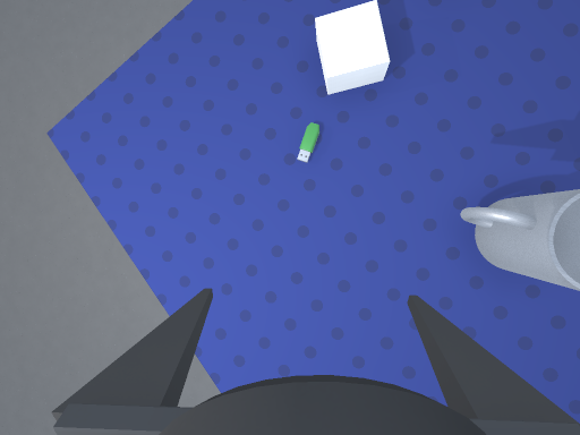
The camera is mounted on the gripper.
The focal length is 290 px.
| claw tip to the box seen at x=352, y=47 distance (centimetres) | 27.0 |
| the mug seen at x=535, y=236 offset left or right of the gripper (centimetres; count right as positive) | +17.3 |
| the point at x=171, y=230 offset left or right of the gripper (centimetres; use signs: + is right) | -16.1 |
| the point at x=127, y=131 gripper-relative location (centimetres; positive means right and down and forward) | (-22.3, -0.6, +28.2) |
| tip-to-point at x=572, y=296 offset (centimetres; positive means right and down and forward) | (+27.6, +12.6, +14.0) |
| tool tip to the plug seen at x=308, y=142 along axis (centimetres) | 23.8 |
